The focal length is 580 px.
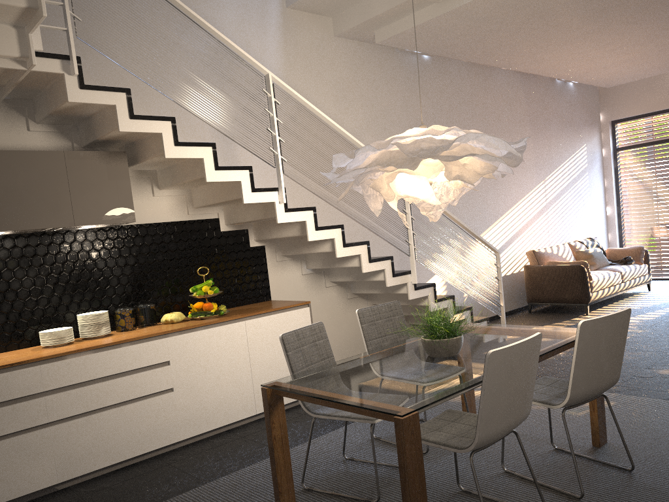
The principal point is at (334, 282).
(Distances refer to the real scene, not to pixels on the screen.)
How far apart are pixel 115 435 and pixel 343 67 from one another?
173 inches

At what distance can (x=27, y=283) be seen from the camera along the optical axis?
4.17 metres

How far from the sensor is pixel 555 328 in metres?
3.66

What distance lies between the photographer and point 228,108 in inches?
166

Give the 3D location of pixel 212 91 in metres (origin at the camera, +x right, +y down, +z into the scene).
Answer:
(-0.88, -1.37, 4.14)

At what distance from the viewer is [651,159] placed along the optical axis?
10093 millimetres

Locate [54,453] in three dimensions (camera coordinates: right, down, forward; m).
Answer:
(-1.81, 1.10, 3.74)

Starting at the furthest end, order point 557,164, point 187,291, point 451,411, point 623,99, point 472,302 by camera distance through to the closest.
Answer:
point 623,99 > point 557,164 > point 472,302 > point 187,291 > point 451,411

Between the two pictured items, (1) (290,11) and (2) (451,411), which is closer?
(2) (451,411)

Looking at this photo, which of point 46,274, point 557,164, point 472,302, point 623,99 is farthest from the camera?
point 623,99

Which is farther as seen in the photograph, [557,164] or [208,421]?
[557,164]

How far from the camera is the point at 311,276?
19.6 ft

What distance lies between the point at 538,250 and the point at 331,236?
451 centimetres

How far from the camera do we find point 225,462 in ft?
12.9

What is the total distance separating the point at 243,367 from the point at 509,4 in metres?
4.16

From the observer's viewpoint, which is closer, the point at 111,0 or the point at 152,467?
the point at 111,0

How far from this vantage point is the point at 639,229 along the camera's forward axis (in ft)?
34.2

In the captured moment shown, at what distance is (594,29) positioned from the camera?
653 centimetres

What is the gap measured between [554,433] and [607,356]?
1.03 metres

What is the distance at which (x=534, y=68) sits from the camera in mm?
8029

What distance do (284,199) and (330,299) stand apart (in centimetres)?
182

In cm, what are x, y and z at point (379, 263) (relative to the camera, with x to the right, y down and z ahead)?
(41, -18, 534)

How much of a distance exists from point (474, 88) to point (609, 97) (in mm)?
3897
